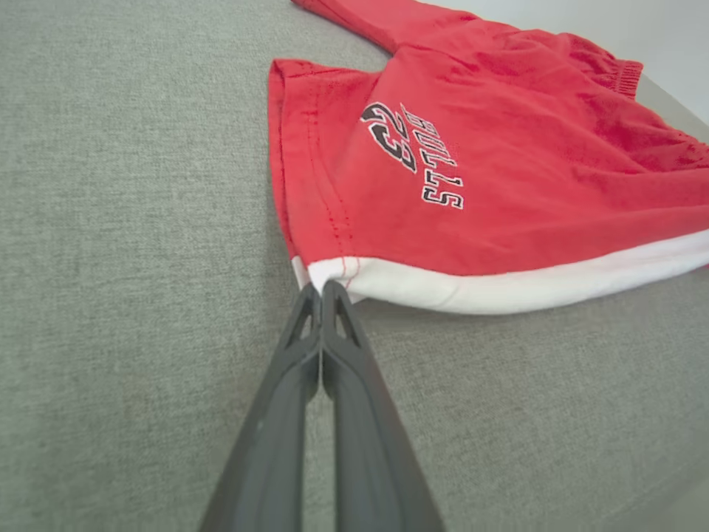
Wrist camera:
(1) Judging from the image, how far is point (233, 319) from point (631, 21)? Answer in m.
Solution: Estimated: 0.972 meters.
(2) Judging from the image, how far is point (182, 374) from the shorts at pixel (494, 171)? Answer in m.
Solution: Estimated: 0.178 meters.
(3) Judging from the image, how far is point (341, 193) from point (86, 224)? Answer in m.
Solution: Estimated: 0.089 meters.
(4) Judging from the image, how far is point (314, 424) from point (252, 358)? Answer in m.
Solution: Estimated: 0.028 meters.
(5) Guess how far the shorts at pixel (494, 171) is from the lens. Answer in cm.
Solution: It's about 19.9 centimeters away.
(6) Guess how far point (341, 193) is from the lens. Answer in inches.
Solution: The camera is 5.3 inches from point (341, 193).
